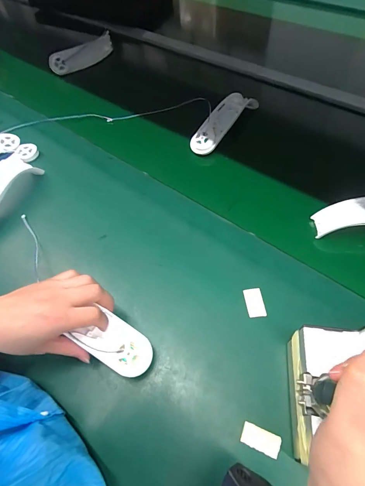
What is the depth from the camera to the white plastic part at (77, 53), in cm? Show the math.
Opposite edges: (49, 68), (111, 43)
Actual size parallel to the image plane ≈ 18.8 cm
Apparent size = √((111 − 49)² + (68 − 43)²) = 67 px
Focal length ≈ 290 px
Depth = focal length × actual size / apparent size = 290 × 18.8 / 67 = 81.4 cm
